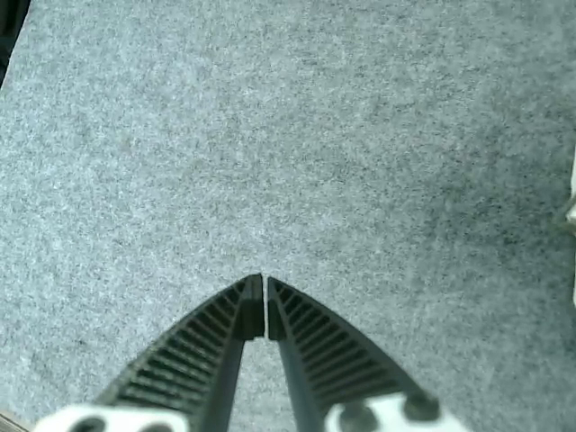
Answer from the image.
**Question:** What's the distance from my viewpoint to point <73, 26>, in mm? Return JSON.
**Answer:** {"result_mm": 338}

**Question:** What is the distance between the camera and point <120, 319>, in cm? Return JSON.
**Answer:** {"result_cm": 30.3}

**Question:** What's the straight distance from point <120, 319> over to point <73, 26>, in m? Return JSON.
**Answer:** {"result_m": 0.242}

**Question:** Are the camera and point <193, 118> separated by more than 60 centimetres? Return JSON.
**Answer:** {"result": false}

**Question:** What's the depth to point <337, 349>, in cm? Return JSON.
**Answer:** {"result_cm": 9.9}

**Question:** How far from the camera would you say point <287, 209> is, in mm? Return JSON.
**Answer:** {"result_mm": 276}

